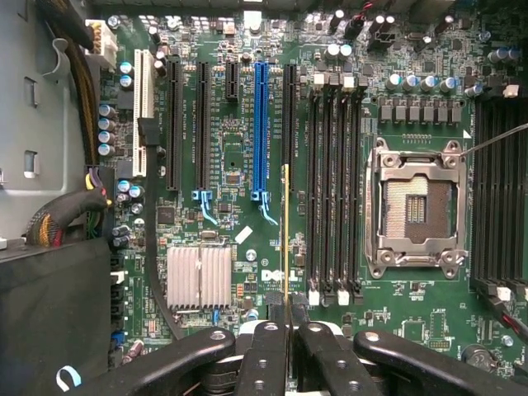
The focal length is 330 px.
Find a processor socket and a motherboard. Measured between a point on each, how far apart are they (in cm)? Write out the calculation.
Processor socket: pixel (415, 190), depth ≈ 23.7 cm
Motherboard: pixel (318, 186), depth ≈ 23.5 cm
Offset across the image ≈ 7.2 cm
Depth offset = 23.7 − 23.5 = 0.2 cm
Total distance = √(offset across the image² + depth offset²) = √(7.2² + 0.2²) = 7.2 cm
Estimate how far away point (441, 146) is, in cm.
24.0
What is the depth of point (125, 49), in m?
0.230
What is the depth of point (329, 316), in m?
0.239
